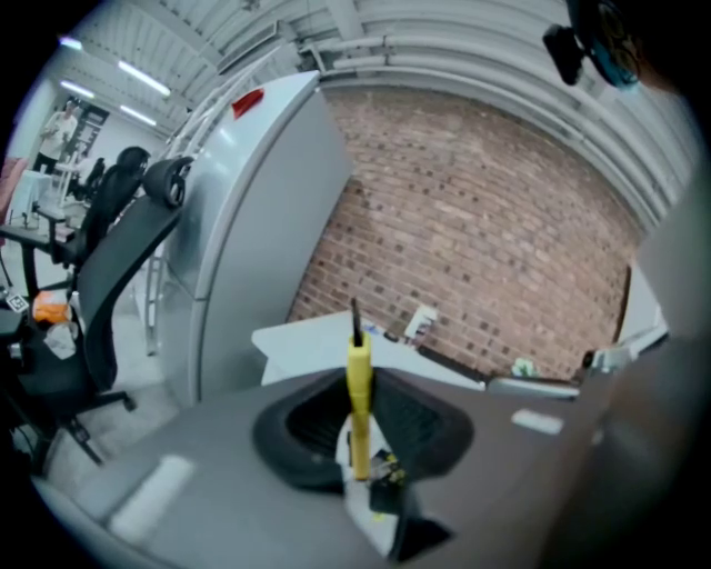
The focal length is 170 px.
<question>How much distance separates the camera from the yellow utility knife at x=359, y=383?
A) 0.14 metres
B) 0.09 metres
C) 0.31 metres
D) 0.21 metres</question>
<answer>B)</answer>
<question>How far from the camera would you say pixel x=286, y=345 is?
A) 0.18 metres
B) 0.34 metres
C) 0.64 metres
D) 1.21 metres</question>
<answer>B)</answer>
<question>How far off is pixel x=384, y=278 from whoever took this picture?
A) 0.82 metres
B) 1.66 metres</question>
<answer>A)</answer>
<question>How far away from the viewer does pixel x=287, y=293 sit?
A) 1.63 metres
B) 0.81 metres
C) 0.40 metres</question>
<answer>B)</answer>
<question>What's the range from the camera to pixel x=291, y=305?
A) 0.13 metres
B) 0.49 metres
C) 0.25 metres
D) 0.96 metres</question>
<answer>D)</answer>
